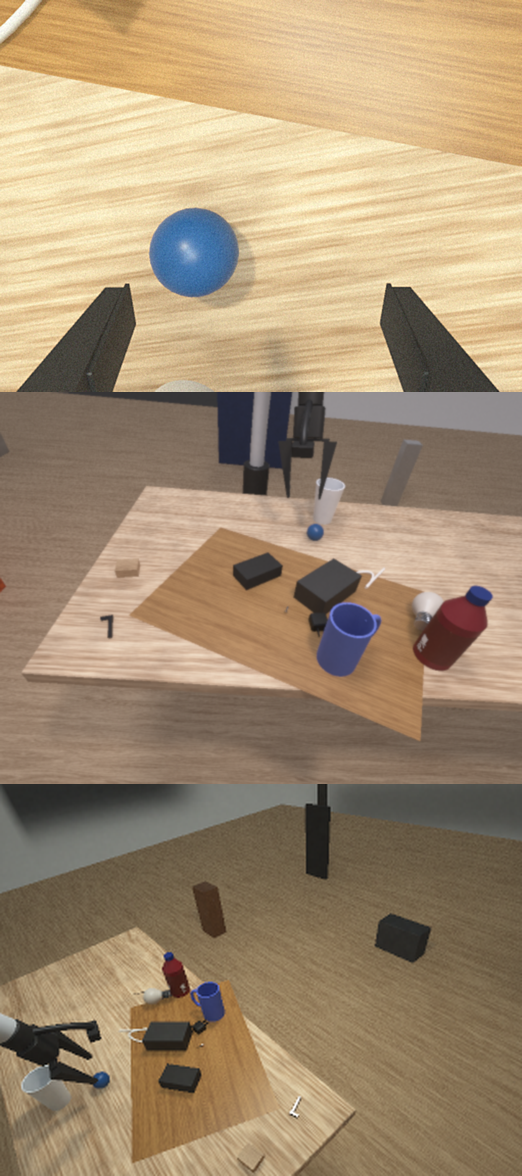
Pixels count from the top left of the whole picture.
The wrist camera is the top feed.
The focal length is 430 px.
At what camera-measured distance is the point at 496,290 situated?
0.215 m

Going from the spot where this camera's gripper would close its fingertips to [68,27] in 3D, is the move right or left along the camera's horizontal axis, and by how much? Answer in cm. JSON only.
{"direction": "left", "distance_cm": 9.7}

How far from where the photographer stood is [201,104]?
21.9 cm

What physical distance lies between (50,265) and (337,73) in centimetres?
18.7

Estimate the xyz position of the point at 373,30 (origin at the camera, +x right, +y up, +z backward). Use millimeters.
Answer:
(53, 78, -203)

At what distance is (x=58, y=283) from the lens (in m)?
0.246

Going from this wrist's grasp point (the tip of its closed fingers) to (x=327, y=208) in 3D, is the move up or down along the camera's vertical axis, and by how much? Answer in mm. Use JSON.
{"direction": "up", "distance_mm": 22}

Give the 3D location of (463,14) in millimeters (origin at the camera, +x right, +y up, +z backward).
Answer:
(92, 83, -197)

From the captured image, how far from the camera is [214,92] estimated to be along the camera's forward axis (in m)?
0.217

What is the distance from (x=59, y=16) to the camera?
221 mm

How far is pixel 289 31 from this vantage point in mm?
208

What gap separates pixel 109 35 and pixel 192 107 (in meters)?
0.055

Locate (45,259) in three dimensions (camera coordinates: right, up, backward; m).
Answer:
(-0.121, -0.036, -0.244)

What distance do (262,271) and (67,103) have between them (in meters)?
0.136

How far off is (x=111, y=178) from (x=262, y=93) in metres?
0.093

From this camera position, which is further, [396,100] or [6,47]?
[6,47]

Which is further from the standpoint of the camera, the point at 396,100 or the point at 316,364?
the point at 316,364

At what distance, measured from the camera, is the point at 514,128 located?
0.202 meters

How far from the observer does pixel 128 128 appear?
0.226 metres

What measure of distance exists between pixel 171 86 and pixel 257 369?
0.520ft

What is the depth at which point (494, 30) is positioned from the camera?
197 mm

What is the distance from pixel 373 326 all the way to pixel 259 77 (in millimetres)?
140

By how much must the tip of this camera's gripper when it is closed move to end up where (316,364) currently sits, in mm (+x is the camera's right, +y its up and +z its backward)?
(30, -63, -120)

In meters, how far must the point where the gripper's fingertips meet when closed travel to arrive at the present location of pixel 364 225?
0.119
